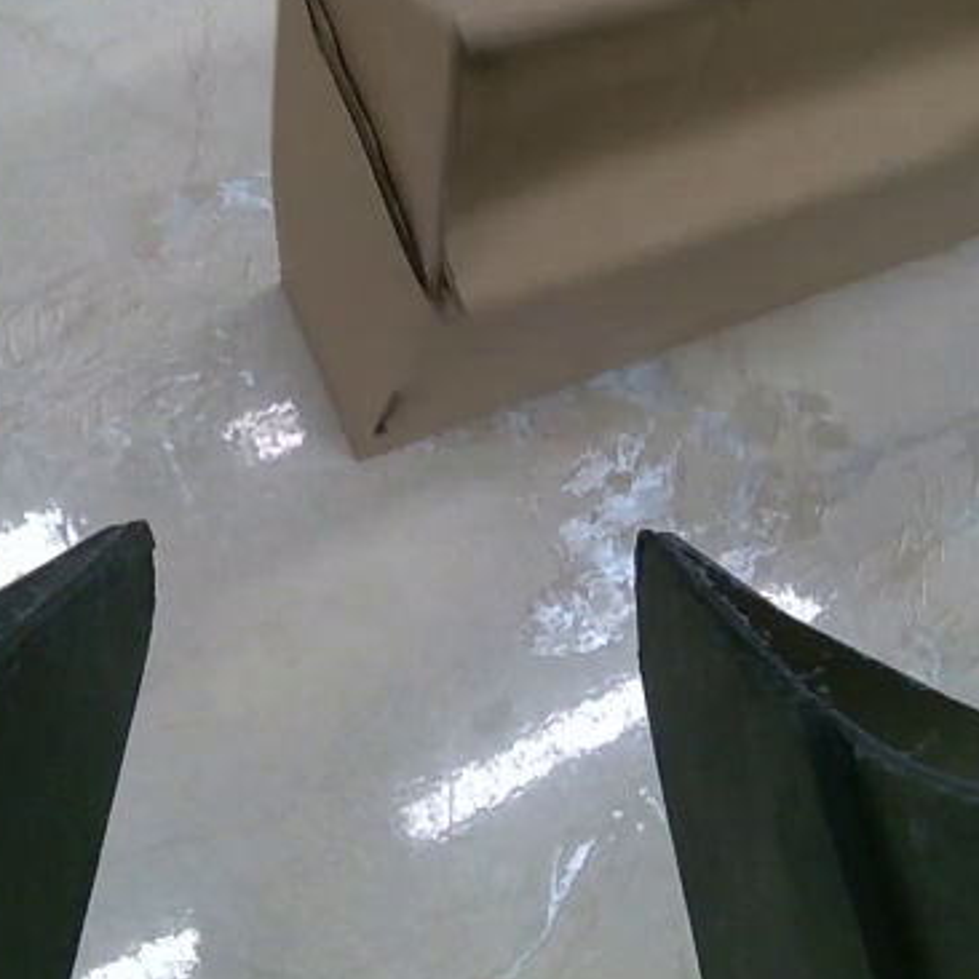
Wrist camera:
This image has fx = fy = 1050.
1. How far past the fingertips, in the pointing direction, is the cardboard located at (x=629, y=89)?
4.3 cm.
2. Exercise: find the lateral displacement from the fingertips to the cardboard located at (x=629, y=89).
3.3 cm right.
